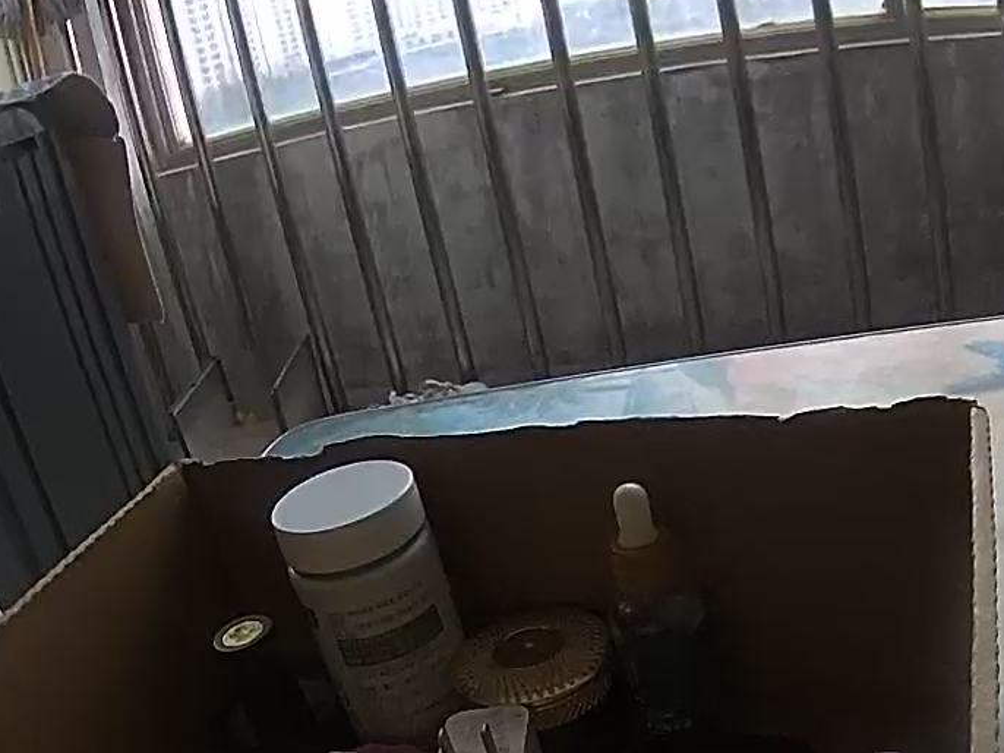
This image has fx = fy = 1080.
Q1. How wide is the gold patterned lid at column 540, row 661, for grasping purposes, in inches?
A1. Around 2 in

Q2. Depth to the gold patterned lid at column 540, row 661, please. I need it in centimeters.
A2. Around 37 cm

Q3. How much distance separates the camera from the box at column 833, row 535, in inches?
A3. Around 14 in

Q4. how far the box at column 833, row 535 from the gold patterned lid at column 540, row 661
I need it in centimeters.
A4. Around 11 cm

